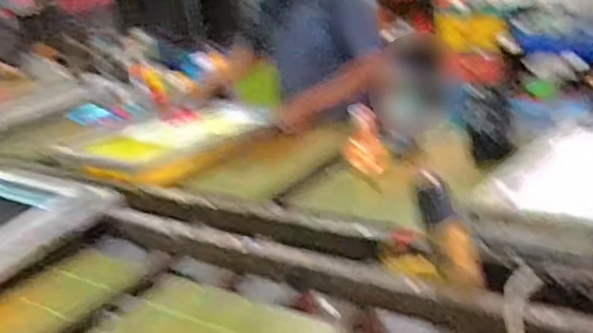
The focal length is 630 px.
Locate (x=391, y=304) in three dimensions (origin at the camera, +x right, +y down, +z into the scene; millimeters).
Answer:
(162, 236, 1078)

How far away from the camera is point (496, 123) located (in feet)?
5.643

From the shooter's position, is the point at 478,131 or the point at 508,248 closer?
the point at 508,248

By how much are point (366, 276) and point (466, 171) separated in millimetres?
678

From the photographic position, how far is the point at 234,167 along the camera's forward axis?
202.4cm

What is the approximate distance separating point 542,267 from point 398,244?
265 mm

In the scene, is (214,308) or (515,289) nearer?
(515,289)

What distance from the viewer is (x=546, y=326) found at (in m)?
0.916

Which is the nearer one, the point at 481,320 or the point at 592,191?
the point at 481,320

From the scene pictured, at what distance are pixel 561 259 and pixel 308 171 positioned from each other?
1081 mm

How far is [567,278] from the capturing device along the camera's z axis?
40.37 inches

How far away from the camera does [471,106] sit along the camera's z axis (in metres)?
1.681

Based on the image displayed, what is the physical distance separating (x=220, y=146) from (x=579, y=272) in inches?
49.58

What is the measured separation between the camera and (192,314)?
4.008 ft

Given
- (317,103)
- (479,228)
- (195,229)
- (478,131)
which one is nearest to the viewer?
(479,228)

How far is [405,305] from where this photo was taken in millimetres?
1052

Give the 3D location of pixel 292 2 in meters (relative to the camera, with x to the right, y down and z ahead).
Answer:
(-0.015, -0.661, 2.532)

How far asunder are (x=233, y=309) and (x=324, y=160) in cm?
87.7

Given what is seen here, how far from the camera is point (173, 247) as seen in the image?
1465 millimetres

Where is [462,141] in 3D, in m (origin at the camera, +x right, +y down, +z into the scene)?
(0.441, -0.067, 1.674)

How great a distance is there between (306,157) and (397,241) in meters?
0.862

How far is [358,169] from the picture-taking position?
174.1cm

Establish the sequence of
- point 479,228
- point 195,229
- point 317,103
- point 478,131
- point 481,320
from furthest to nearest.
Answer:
point 317,103, point 478,131, point 195,229, point 479,228, point 481,320
